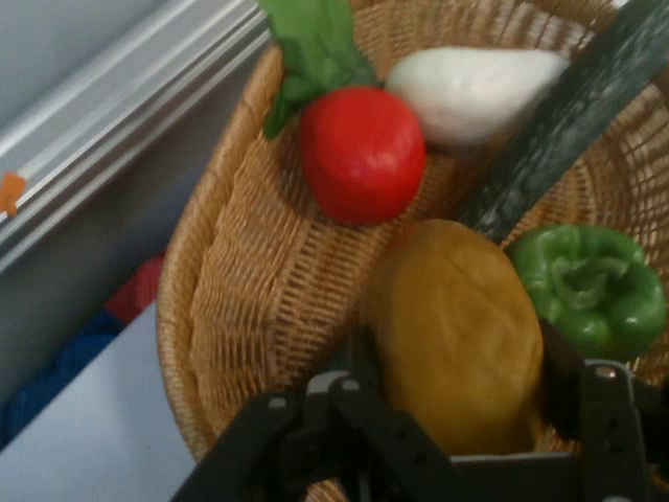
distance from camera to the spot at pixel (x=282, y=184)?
about 37.5 centimeters
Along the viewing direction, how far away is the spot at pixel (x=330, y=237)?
about 37.5 centimeters
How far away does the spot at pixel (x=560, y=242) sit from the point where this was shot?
about 30.8 centimeters
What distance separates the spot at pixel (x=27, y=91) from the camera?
about 38.5 centimeters
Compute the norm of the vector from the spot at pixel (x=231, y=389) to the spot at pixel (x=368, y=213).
about 12.0 centimeters
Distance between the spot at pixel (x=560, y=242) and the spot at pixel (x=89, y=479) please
about 25.8 centimeters
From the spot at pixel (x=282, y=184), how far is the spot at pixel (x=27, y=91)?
about 16.5 centimeters
